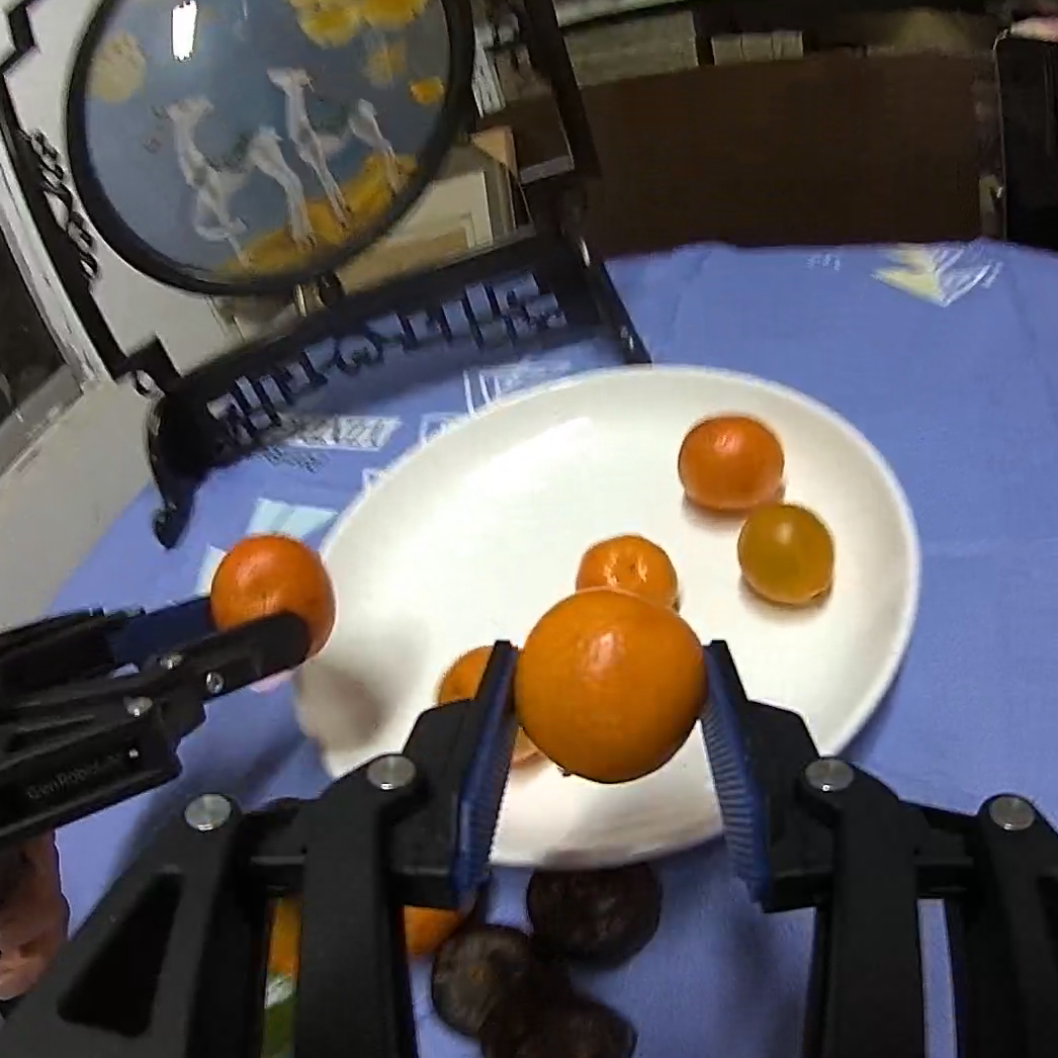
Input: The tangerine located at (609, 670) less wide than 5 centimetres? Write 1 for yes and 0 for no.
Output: 1
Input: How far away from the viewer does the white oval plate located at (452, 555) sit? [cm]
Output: 30
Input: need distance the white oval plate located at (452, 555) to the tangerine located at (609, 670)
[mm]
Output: 207
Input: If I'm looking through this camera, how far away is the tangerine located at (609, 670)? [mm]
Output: 105
